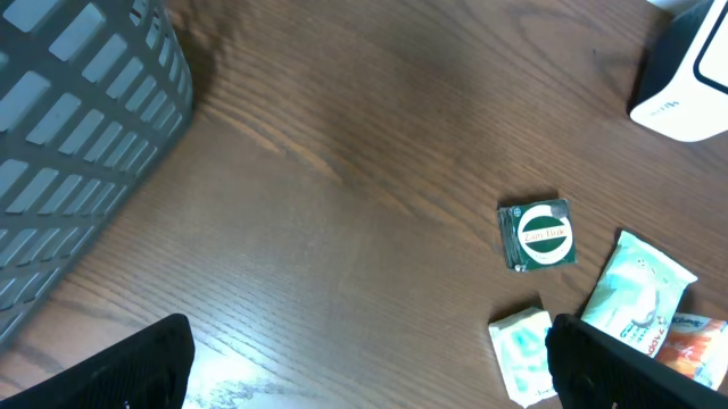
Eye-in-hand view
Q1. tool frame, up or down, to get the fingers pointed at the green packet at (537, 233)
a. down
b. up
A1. a

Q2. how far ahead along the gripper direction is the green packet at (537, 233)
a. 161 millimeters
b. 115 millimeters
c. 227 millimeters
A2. c

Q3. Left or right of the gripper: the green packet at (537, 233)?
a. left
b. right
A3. b

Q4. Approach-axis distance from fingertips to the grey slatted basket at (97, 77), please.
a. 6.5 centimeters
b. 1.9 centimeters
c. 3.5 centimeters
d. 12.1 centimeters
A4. d

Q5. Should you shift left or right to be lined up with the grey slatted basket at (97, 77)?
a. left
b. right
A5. a

